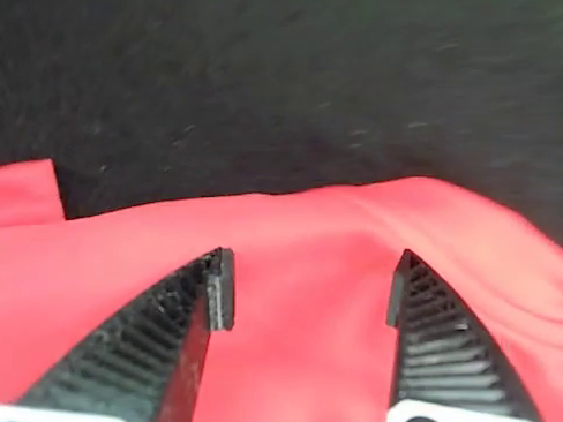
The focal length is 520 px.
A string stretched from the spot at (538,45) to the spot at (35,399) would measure 15.8cm.
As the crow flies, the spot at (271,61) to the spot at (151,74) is 4.0cm.
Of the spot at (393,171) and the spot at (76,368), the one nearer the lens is the spot at (76,368).
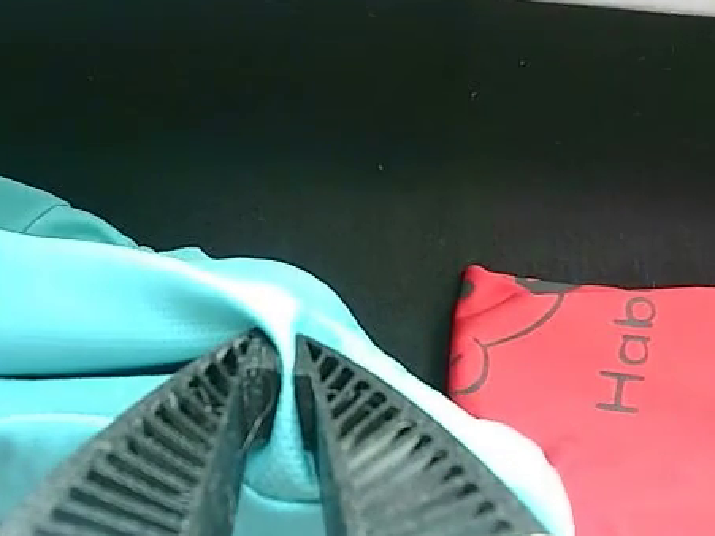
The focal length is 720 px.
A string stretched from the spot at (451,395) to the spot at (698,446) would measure 9.1cm.
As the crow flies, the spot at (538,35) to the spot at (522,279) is 13.3cm.
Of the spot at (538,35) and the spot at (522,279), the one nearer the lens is the spot at (522,279).
